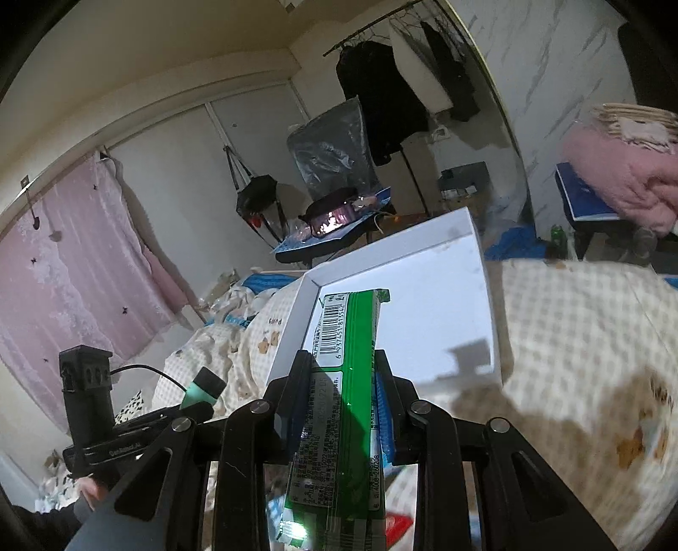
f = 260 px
Along the viewing direction, how far away is the spot at pixel (351, 288)? Reply in plain English. -> 37.3 cm from the camera.
Quick one: depth of the spot at pixel (172, 113)? Reply in plain English. -> It's 112.8 cm away.
What depth would a depth sensor at the camera report for the spot at pixel (402, 185)? Reply in plain English. -> Roughly 163.5 cm from the viewpoint.
In this image, is the spot at pixel (463, 132) over 50 cm away from the camera? Reply YES or NO. -> YES
Depth reading at the spot at pixel (156, 255)? Reply in plain English. -> I'd estimate 123.2 cm.
Is the spot at pixel (201, 361) nearer the camera than the spot at pixel (205, 93), or is it the reverse? Reply in plain English. -> It looks like the spot at pixel (201, 361) is nearer.
